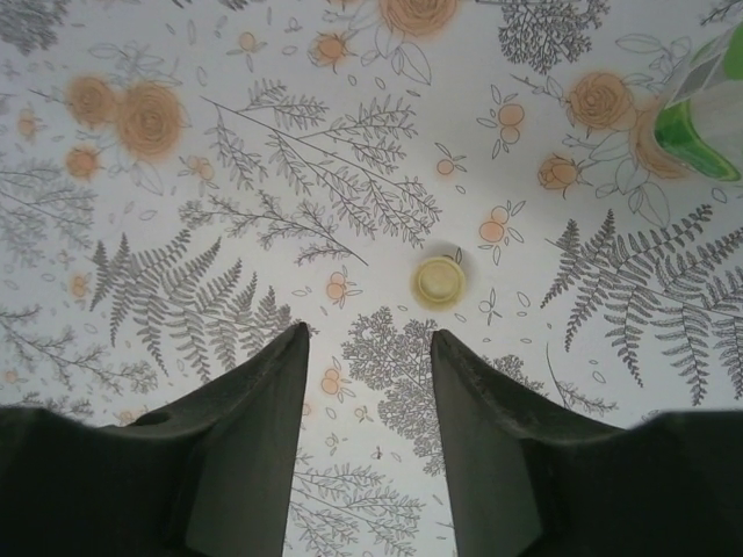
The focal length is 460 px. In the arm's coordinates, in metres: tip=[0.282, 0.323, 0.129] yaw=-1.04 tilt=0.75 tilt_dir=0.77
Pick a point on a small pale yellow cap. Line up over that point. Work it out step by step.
Small pale yellow cap: pixel (441, 281)
Going straight down, the gripper lands at: (414, 282)
Gap right in the picture ≈ 0.014 m
Gap up in the picture ≈ 0.001 m
Picture right, in the arm's axes = (cos(yaw), sin(yaw)) = (cos(-1.04), sin(-1.04)) = (0.506, -0.862)
Picture up, in the arm's axes = (-sin(yaw), cos(yaw)) = (0.862, 0.506)
Move = gap right · picture right + gap up · picture up = 0.014 · (0.506, -0.862) + 0.001 · (0.862, 0.506) = (0.008, -0.012) m
Target = tip + move = (0.282, 0.323) + (0.008, -0.012) = (0.290, 0.311) m
Length of the move = √(0.008² + (-0.012)²) = 0.014 m
Lined up to begin with (within 0.02 m)? 0.014 < 0.02, so yes
